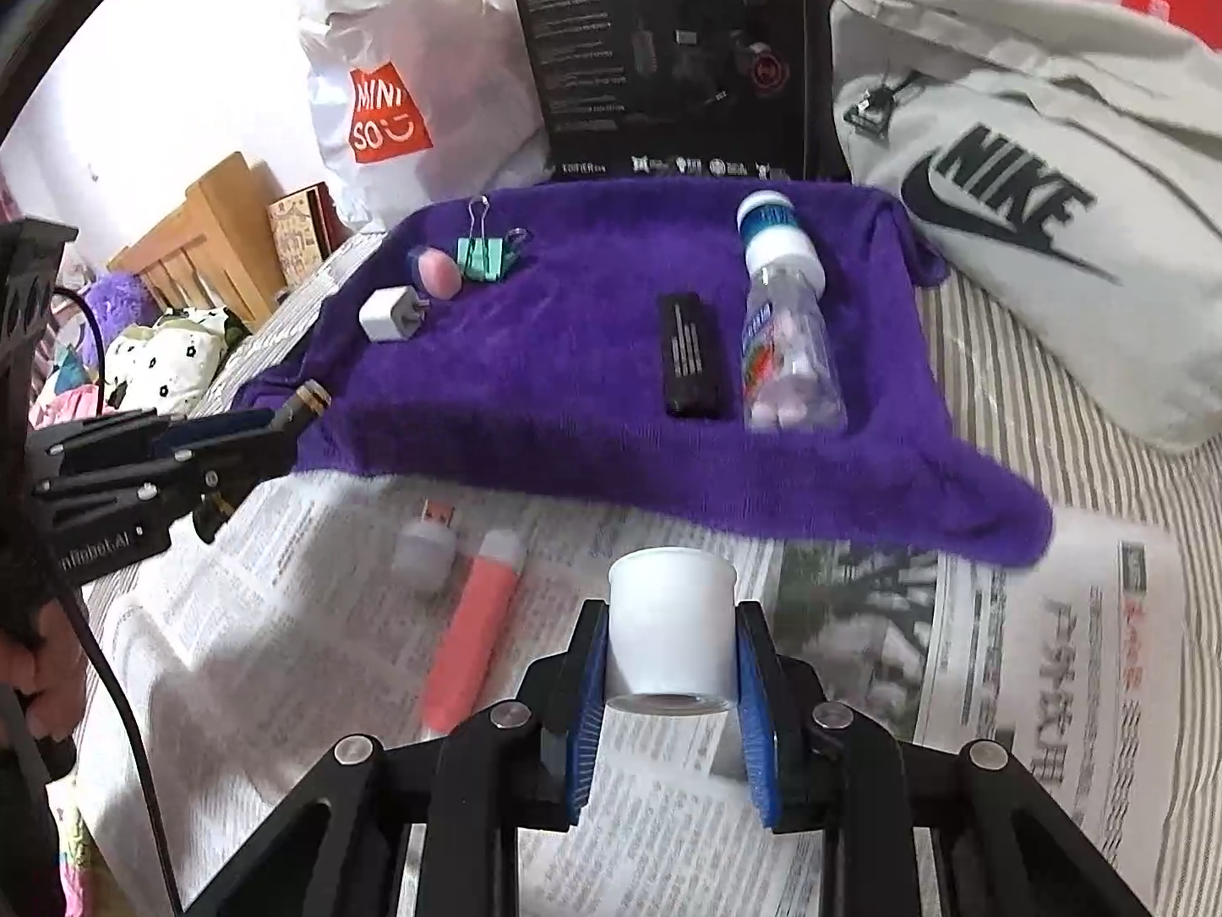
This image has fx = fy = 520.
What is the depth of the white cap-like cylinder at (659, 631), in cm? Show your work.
Physical size ≈ 2.6 cm
Endpoints: (608, 631), (735, 631)
Size in the image = 735 − 608 = 127 px
Depth = focal length × physical size / size in the image = 520 × 2.6 / 127 = 10.6 cm
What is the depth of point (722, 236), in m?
0.291
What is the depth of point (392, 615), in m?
0.180
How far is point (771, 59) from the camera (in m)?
0.254
